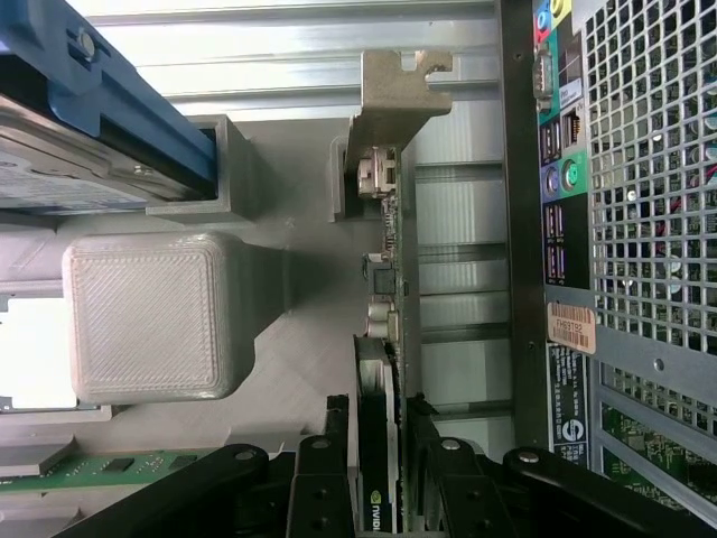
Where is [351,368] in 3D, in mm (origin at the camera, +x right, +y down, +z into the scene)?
(-3, 46, 215)

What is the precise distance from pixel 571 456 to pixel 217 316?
0.200 metres

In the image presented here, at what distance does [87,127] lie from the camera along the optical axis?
0.295ft

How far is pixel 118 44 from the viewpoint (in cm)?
21.3

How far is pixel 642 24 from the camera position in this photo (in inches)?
5.17

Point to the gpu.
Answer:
[380,324]

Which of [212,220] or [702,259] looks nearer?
[702,259]

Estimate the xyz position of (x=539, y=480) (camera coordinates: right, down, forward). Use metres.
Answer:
(0.038, 0.043, 0.090)

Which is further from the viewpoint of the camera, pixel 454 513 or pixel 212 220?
pixel 212 220

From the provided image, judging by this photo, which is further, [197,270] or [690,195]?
[690,195]

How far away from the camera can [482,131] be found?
0.712 feet

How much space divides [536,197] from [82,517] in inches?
10.38

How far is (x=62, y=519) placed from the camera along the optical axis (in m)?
0.206

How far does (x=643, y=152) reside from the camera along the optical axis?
13.5cm

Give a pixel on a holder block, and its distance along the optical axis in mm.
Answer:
(146, 315), 71 mm

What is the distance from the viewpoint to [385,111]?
0.094m

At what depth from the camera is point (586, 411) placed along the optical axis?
20.6 cm

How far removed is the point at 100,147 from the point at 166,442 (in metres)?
0.160

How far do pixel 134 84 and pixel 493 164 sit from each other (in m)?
0.165
